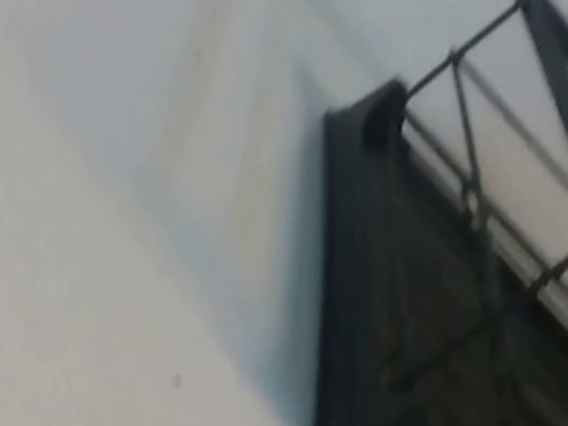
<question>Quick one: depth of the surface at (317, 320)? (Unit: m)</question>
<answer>It's about 0.510 meters away.</answer>
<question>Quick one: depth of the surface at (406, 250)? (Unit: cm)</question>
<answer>It's roughly 55.7 centimeters from the lens.</answer>
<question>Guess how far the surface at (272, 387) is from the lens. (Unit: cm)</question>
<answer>About 44.3 centimeters from the camera.</answer>
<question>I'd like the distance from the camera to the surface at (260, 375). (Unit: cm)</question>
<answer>It's 44.2 centimeters away.</answer>
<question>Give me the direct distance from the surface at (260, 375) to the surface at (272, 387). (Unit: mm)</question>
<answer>They're about 7 millimeters apart.</answer>
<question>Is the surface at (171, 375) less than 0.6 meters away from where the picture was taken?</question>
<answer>Yes</answer>
